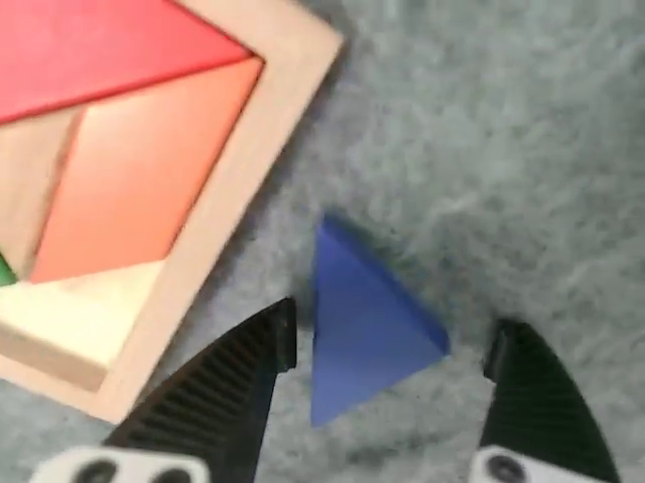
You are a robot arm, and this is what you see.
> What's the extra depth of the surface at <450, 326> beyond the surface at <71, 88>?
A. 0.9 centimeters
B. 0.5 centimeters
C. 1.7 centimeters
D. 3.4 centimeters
D.
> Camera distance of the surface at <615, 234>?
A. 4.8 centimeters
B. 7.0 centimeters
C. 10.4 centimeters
C.
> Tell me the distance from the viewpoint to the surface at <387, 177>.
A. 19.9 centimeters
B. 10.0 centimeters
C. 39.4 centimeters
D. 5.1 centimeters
B.
